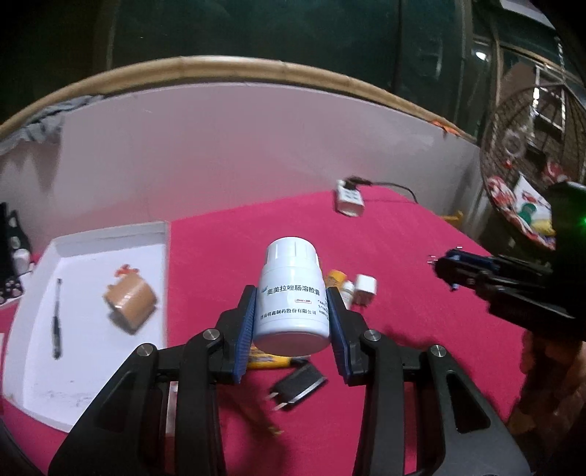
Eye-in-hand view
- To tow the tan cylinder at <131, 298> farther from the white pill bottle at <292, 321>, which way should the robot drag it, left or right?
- Left
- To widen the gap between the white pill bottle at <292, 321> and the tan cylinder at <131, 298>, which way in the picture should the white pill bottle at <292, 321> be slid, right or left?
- Right
